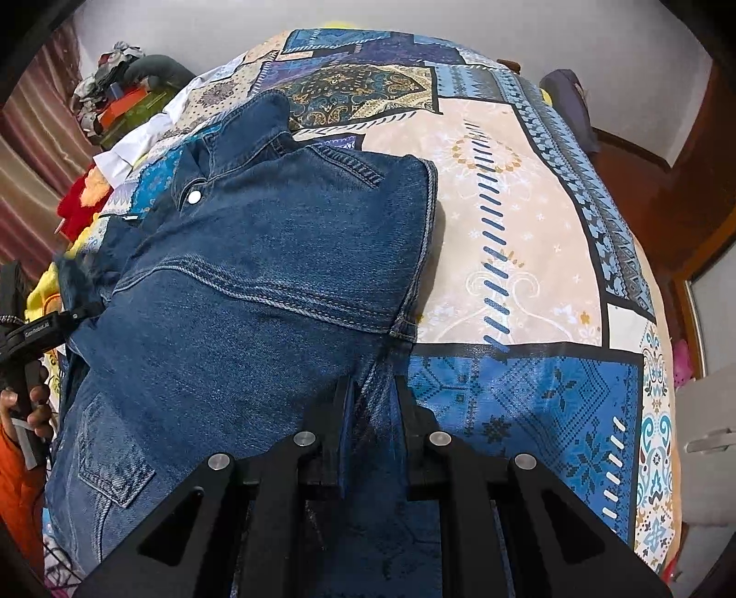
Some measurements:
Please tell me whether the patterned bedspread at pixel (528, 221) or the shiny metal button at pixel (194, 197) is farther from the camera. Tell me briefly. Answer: The shiny metal button, I'd say.
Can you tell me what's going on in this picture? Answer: A denim garment lies spread on a patchwork-patterned bed, with black gripper jaws in the foreground and another gripper held by a person in an orange sleeve at the left.
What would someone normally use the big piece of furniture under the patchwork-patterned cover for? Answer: Sleeping or resting
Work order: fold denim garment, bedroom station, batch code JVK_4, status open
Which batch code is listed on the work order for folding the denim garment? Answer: JVK_4
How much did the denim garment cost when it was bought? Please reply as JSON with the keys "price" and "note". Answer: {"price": null, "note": "The photo doesn't show what the garment cost."}
